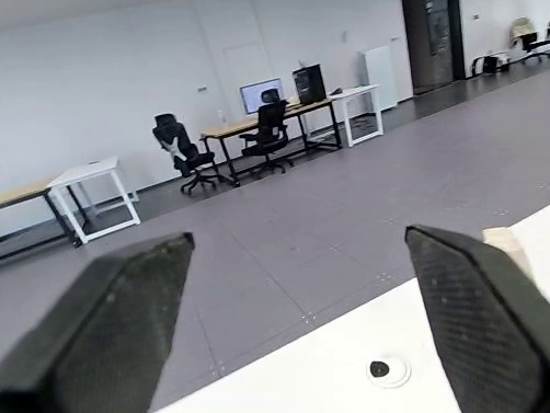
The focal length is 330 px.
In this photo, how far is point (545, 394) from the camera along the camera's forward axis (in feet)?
0.16

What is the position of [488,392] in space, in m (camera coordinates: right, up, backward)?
(0.042, -0.037, -0.063)

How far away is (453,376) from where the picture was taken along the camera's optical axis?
7.5 cm

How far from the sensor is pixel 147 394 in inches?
2.75

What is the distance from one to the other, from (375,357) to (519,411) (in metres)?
0.48

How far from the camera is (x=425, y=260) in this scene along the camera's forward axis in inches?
3.43

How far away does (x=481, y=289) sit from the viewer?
6.3 cm

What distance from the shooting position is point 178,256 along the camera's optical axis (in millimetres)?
91

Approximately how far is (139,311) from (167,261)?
17 mm

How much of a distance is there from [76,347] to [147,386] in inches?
0.99

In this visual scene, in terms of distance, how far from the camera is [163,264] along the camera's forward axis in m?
0.08

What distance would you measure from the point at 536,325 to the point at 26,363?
80 millimetres

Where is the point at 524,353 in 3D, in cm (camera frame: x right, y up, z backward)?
(4.1, -2.4, -5.2)

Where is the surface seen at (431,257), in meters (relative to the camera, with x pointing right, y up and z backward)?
(0.040, -0.013, -0.084)

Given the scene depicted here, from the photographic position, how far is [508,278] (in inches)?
2.47

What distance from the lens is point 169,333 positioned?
0.08 metres

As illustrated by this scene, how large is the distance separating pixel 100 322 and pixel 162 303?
0.073ft
